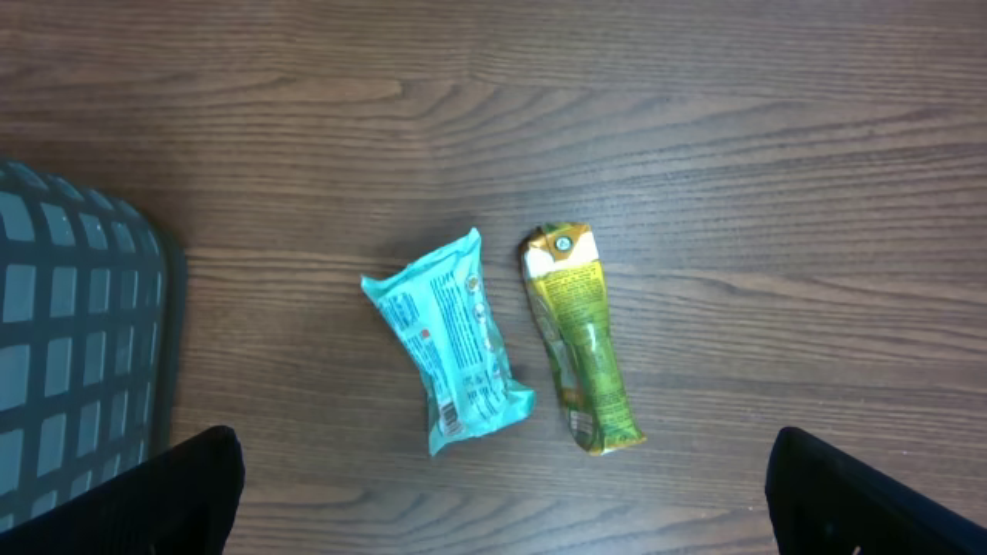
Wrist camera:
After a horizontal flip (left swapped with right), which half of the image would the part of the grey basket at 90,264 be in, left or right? Right
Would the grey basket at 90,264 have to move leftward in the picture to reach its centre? No
